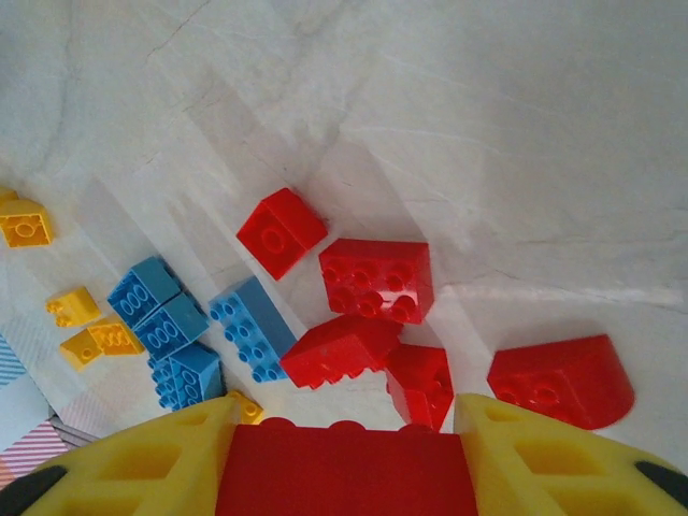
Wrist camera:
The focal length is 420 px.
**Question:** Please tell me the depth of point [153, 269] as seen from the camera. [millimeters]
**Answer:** About 290 mm.

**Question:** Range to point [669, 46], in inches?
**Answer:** 4.7 in or so.

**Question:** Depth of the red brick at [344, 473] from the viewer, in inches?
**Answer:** Approximately 3.0 in.

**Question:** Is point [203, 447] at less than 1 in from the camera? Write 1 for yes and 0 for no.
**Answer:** 0

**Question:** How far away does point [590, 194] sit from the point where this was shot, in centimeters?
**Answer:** It's about 14.7 cm away.

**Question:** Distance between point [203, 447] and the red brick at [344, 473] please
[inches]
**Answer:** roughly 1.0 in

